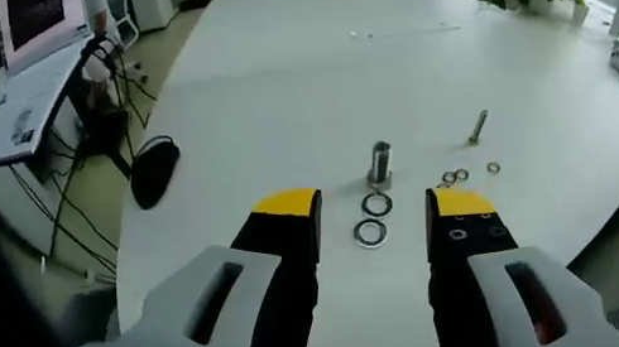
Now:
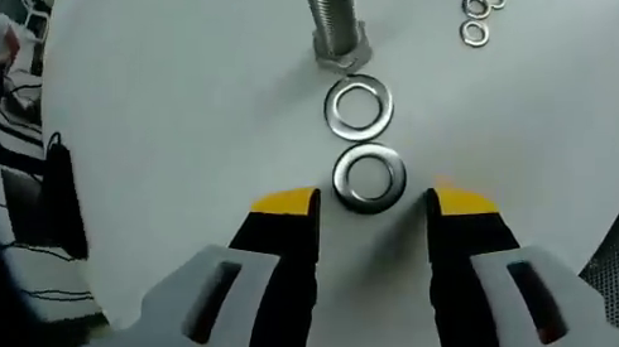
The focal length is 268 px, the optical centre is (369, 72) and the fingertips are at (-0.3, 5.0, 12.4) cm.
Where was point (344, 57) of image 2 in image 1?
[379, 183]
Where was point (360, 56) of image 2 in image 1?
[385, 185]
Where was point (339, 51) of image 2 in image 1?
[378, 180]
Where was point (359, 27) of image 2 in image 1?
[389, 172]
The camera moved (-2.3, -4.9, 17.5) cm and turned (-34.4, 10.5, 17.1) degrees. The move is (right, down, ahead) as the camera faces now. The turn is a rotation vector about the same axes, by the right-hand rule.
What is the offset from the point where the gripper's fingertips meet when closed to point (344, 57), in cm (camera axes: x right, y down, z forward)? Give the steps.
Same point in image 1: (379, 183)
Lens distortion: too large to triangulate
Estimated depth ≈ 13.8 cm
Right of the camera = (x − centre x) × depth / focal length = (344 − 369) × 13.8 / 268 = -1.3 cm
Down from the camera = (y − centre y) × depth / focal length = (57 − 72) × 13.8 / 268 = -0.8 cm
From the fingertips = (right, down, depth) − fingertips = (-1.3, -0.8, 13.8) − (-0.3, 5.0, 12.4) = (-1.0, -5.8, 1.4) cm
Between the fingers? no
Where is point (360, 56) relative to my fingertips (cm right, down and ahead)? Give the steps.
Same point in image 1: (385, 185)
Lens distortion: too large to triangulate
Estimated depth ≈ 14.1 cm
Right of the camera = (x − centre x) × depth / focal length = (360 − 369) × 14.1 / 268 = -0.5 cm
Down from the camera = (y − centre y) × depth / focal length = (56 − 72) × 14.1 / 268 = -0.8 cm
From the fingertips = (right, down, depth) − fingertips = (-0.5, -0.8, 14.1) − (-0.3, 5.0, 12.4) = (-0.2, -5.8, 1.7) cm
Between the fingers? no
